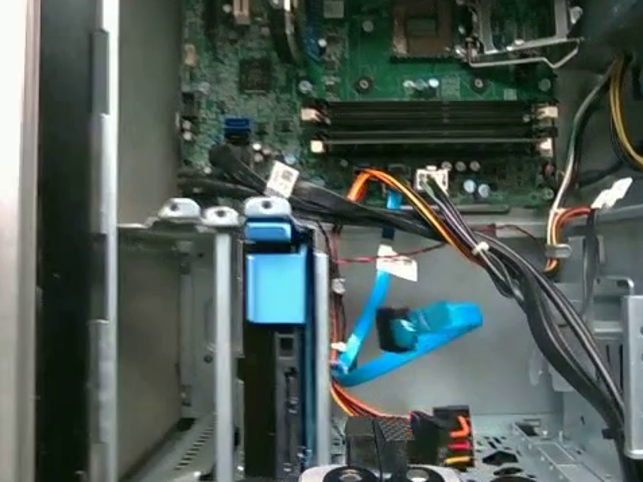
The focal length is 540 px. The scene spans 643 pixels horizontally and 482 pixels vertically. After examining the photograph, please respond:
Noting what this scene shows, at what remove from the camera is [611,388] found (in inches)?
9.05

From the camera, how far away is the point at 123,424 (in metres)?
0.254

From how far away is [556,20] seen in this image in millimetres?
320

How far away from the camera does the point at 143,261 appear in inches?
11.67

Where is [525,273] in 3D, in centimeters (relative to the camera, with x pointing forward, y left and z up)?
(27.2, -10.5, -1.7)

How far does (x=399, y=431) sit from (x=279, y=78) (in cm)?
26.1

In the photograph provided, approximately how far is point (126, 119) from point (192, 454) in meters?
0.174

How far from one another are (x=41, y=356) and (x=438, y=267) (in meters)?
0.246

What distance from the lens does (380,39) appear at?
348mm

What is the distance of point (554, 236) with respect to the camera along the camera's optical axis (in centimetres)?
31.8

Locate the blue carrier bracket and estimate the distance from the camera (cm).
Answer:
(277,288), 20.6 cm

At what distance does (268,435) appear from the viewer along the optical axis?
0.209 meters

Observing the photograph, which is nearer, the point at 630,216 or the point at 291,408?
the point at 291,408

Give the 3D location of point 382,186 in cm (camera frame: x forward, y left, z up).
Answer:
(34.0, -3.9, 3.5)

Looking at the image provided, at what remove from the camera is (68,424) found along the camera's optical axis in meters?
0.191

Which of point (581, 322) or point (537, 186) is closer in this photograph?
point (581, 322)

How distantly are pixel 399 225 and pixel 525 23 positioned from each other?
167mm

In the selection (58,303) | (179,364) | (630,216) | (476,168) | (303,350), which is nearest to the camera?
(58,303)
